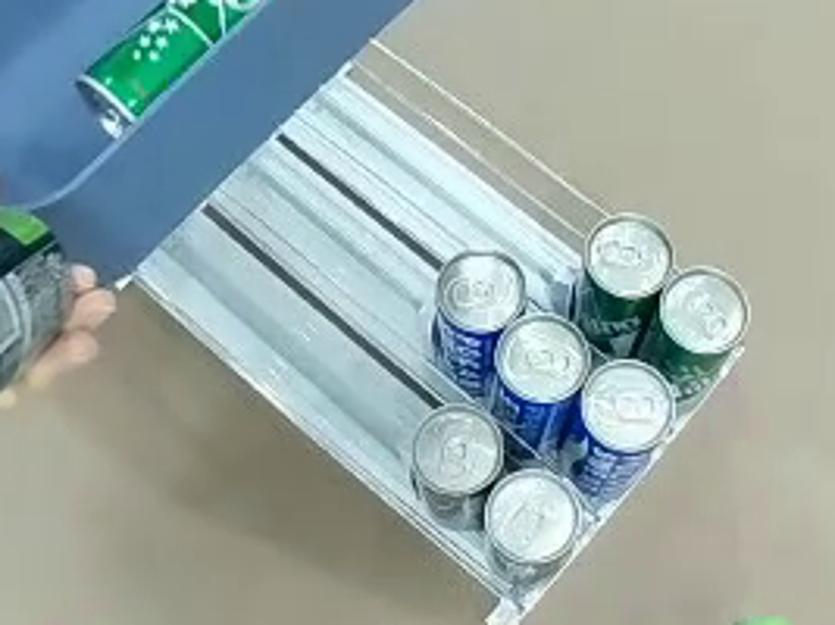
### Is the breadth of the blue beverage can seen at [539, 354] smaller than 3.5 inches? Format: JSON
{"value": true}

